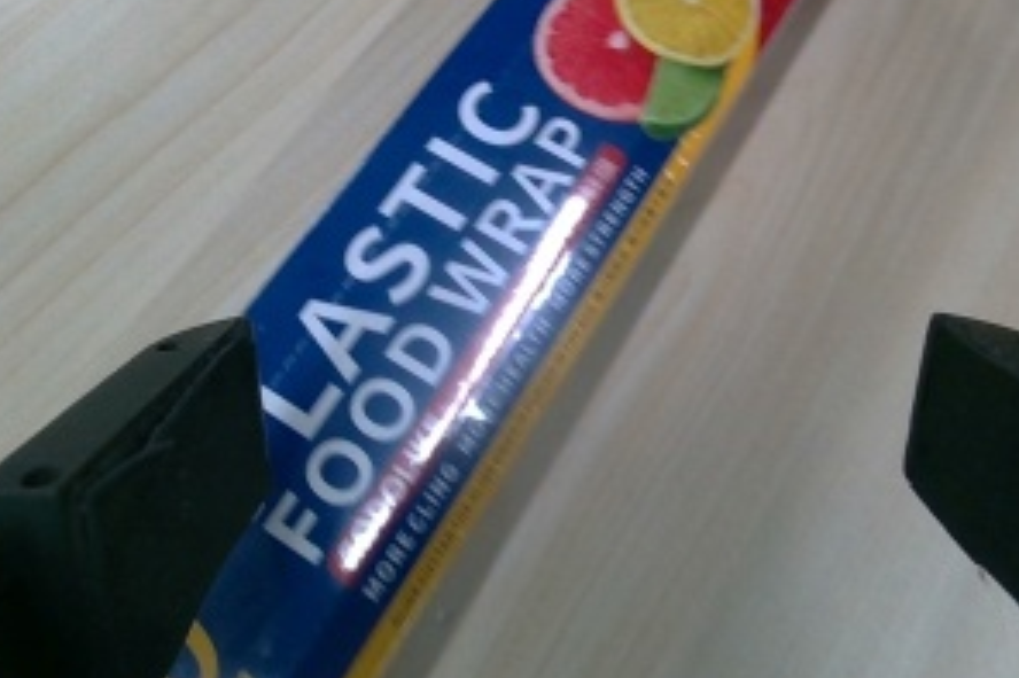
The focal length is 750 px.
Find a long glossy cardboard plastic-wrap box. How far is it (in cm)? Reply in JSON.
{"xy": [425, 311], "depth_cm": 12.4}
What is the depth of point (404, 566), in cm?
11.5
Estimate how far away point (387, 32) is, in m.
0.195
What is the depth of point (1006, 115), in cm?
21.0
